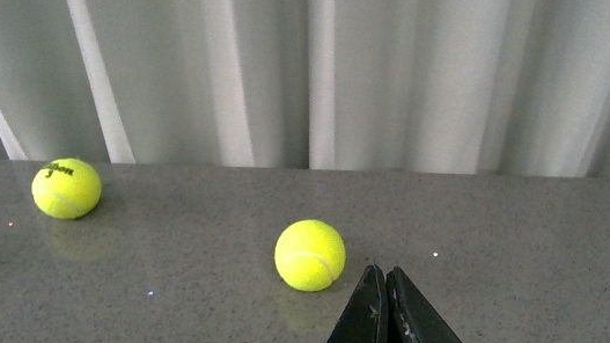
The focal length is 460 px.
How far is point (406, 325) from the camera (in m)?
0.079
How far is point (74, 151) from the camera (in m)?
0.687
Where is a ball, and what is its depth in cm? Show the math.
Location: (310, 250)
Endpoints: (274, 256), (345, 256)
Size in pixels = 345 − 274 = 71 px
Physical size ≈ 6.7 cm
Depth = focal length × physical size ÷ size in pixels = 460 × 6.7 ÷ 71 = 43.4 cm
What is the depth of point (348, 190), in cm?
62.3
